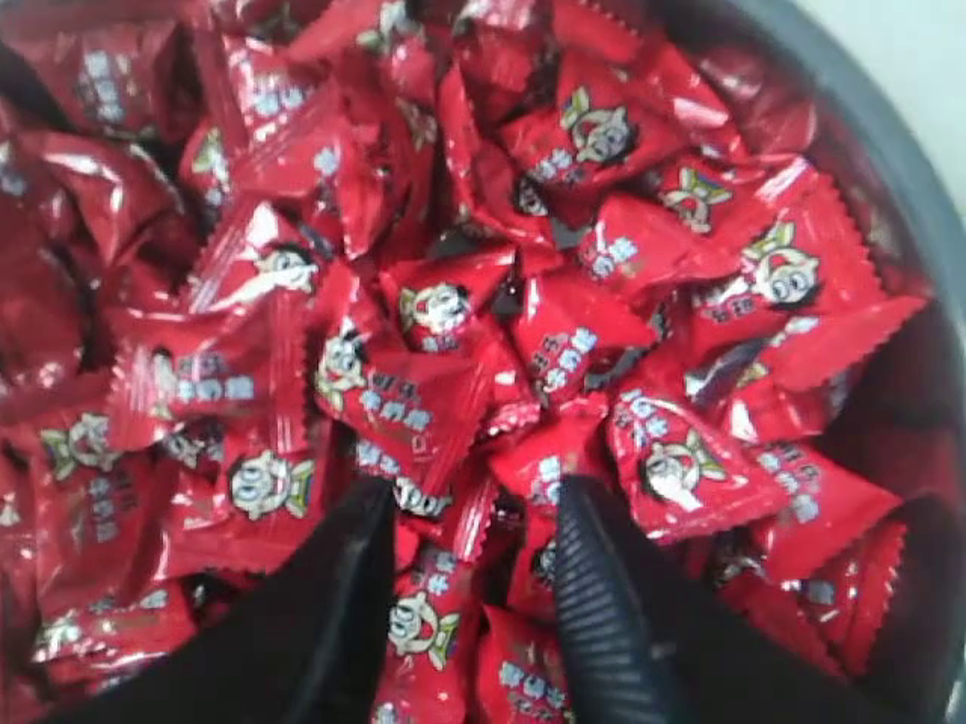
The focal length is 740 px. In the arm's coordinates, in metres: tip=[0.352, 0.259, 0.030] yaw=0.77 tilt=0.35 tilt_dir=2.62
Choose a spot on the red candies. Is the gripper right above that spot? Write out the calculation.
Red candies: at (438, 325)
Spot straight below the gripper: (490, 484)
Gap right in the image ≈ -0.010 m
Gap up in the image ≈ 0.032 m
Image right, in the arm's axes = (cos(yaw), sin(yaw)) = (cos(0.77), sin(0.77)) = (0.718, 0.696)
Image up, in the arm's axes = (-sin(yaw), cos(yaw)) = (-0.696, 0.718)
Move = gap right · image right + gap up · image up = -0.010 · (0.718, 0.696) + 0.032 · (-0.696, 0.718) = (-0.029, 0.016) m
Target = tip + move = (0.352, 0.259) + (-0.029, 0.016) = (0.323, 0.275) m
Length of the move = √((-0.029)² + 0.016²) = 0.033 m
Lined up (within 0.02 m)? 0.033 ≥ 0.02, so no
